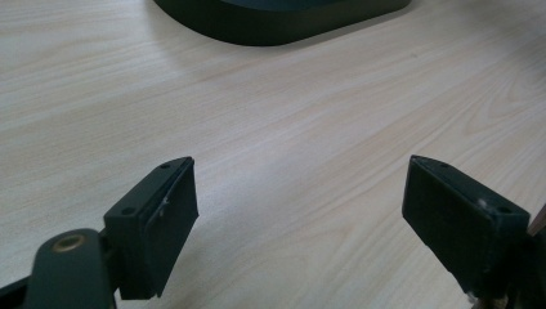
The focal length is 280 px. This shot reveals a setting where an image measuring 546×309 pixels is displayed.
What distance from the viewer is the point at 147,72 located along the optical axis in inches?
6.56

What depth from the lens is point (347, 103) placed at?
0.198m

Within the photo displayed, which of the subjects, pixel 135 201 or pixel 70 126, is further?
pixel 70 126

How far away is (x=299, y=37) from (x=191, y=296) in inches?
7.29

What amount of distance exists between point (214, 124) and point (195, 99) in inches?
0.79

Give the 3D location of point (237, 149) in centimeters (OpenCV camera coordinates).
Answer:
(-2.0, -0.3, 15.8)

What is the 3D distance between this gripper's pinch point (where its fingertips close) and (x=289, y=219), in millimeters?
43

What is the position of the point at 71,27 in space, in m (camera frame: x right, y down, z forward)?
(-0.121, -0.076, 0.167)

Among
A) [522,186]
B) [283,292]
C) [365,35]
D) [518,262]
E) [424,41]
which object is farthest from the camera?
[424,41]

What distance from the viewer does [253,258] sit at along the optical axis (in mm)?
134

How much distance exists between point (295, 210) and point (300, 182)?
1.7 cm

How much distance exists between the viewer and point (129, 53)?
0.556ft

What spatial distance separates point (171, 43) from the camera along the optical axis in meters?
0.182

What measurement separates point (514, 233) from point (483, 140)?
194mm

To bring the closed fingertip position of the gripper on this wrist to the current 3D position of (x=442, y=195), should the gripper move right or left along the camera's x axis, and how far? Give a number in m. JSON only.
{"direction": "right", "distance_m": 0.038}

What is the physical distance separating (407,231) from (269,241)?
0.083m

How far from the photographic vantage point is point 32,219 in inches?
4.64

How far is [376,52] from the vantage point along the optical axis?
236mm

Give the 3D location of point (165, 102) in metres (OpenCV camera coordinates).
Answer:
(-0.062, -0.030, 0.160)

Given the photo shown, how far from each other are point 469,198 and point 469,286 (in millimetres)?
22

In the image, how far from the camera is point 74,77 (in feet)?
0.500

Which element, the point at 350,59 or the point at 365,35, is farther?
the point at 365,35

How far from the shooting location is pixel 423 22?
0.281 metres

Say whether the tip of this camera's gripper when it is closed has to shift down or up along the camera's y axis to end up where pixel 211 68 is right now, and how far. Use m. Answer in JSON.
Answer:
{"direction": "up", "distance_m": 0.063}

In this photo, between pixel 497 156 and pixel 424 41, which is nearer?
pixel 497 156

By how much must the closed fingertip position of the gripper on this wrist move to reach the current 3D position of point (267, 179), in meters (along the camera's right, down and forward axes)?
(-0.013, 0.006, 0.041)

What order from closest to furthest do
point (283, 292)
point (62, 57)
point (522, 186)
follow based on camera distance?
point (283, 292) → point (62, 57) → point (522, 186)
